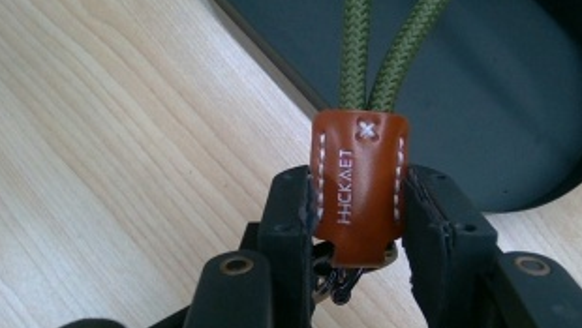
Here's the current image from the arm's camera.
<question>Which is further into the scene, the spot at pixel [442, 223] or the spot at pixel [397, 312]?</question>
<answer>The spot at pixel [397, 312]</answer>
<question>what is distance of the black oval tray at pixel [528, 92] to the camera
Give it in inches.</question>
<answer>~9.1 inches</answer>
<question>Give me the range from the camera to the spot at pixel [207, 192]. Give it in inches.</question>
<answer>~9.3 inches</answer>
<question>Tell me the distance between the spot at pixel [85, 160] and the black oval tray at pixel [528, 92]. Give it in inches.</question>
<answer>~10.3 inches</answer>
